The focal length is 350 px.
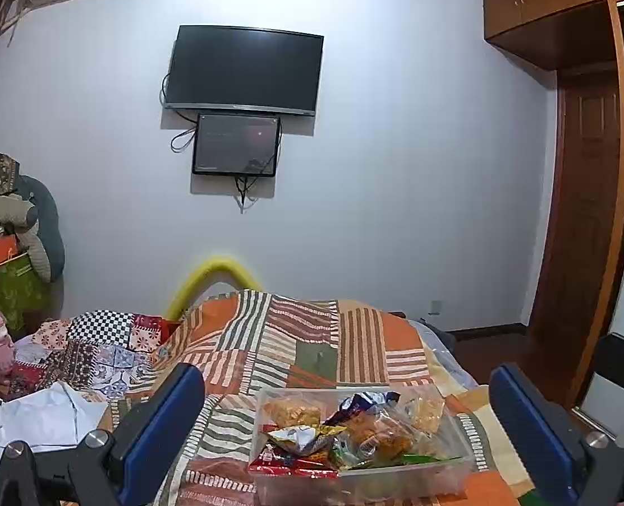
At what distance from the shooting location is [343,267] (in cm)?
185.5

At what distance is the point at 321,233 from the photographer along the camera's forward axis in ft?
5.858

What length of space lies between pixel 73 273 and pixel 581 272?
2.975m

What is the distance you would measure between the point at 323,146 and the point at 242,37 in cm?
70.2

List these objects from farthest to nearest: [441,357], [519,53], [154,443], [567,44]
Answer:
[519,53] → [567,44] → [441,357] → [154,443]

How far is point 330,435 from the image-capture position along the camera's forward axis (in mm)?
338

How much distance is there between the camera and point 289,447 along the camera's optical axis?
0.321 meters

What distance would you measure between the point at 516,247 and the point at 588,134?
3.184 ft

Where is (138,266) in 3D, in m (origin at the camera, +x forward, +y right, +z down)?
(1.601, -0.884, 0.059)

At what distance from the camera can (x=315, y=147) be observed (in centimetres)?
168.0

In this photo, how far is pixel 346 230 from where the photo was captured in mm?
1811

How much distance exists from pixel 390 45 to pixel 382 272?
51.18 inches

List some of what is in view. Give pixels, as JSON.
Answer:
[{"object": "clear bin", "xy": [380, 488]}]

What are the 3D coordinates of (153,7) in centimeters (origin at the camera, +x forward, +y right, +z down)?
(131.9, -86.6, -128.1)

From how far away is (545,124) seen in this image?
1.955 metres

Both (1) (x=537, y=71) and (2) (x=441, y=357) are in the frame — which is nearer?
(2) (x=441, y=357)

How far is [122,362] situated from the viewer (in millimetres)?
932

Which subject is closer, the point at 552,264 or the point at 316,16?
the point at 316,16
